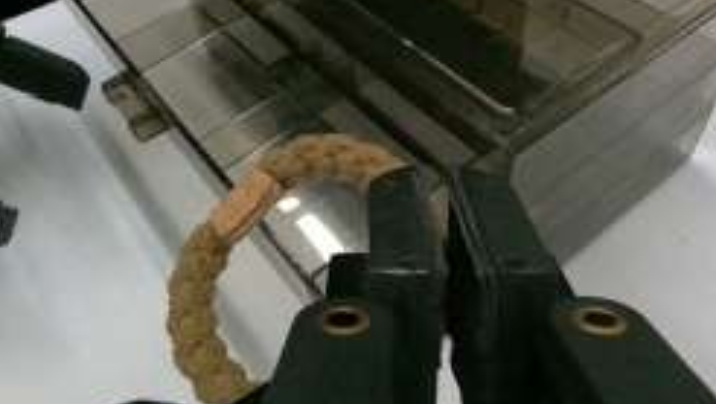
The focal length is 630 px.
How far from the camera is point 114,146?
0.340 metres

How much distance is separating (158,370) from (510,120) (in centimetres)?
17.2

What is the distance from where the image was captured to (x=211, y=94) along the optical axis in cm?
35.9

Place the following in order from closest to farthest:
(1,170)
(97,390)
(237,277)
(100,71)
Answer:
(97,390) → (237,277) → (1,170) → (100,71)

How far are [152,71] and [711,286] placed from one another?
0.313 metres

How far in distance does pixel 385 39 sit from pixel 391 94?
19 mm

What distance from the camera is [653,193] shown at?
11.09 inches

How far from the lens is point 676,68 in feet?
0.672

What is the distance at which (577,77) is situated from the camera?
179 millimetres

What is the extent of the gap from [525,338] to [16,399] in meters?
0.246

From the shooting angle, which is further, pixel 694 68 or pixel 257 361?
pixel 257 361

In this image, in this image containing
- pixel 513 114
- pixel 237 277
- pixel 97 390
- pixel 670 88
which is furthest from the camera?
pixel 237 277

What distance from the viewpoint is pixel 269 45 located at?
0.287 meters

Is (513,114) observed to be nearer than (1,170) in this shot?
Yes

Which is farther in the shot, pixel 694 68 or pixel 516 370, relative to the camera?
pixel 694 68

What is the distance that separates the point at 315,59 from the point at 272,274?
0.310 feet

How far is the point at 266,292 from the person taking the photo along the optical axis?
0.274 m

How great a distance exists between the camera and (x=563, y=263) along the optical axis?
0.859ft

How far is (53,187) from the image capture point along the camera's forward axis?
1.070ft

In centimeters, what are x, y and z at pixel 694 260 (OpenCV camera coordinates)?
(14.1, 2.4, 26.0)

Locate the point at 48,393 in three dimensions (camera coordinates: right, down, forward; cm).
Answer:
(-12.2, 7.5, 25.6)

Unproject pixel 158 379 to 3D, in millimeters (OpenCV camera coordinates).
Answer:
(-78, 70, 254)

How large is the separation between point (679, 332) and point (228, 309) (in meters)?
0.181
